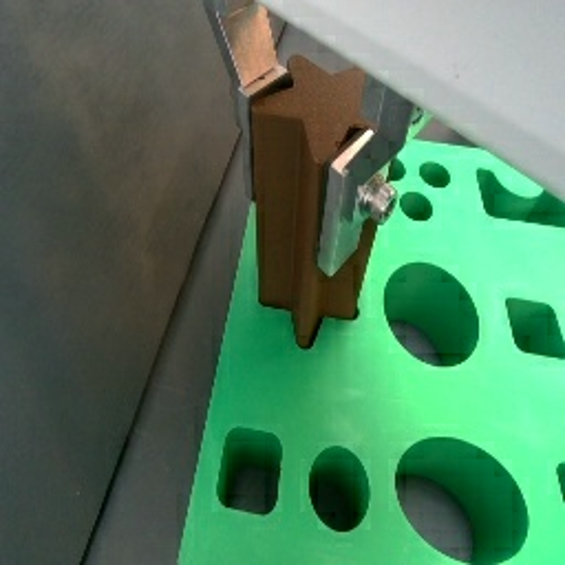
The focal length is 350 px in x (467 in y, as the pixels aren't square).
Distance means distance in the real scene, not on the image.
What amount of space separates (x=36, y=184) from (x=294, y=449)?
17.7 cm

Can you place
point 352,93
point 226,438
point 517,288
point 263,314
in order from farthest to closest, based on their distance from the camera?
point 517,288 → point 263,314 → point 226,438 → point 352,93

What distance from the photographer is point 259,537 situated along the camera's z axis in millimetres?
138

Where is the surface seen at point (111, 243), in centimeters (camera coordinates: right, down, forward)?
(-10.5, -2.0, 21.9)

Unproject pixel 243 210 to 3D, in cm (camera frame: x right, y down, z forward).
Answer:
(-2.7, -4.8, 29.8)

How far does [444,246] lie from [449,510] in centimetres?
11.2

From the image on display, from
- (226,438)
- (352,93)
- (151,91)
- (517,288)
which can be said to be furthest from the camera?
(151,91)

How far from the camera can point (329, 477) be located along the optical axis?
169 millimetres

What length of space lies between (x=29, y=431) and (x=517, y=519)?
0.231 meters

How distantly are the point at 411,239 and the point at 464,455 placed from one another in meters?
0.096

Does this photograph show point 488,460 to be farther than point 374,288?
No

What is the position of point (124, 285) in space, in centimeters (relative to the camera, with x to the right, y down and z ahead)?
(-9.7, 0.0, 22.1)

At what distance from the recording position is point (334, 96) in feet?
0.433

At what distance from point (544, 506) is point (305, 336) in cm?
11.6

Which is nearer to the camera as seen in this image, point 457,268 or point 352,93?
point 352,93

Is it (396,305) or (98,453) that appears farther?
(396,305)

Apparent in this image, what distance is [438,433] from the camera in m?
0.158

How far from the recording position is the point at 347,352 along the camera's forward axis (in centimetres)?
17.4

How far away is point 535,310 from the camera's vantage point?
20.1cm

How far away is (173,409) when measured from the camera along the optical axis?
21.8 centimetres

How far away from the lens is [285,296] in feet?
0.573

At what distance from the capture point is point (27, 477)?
165 mm

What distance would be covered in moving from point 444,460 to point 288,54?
38.0cm
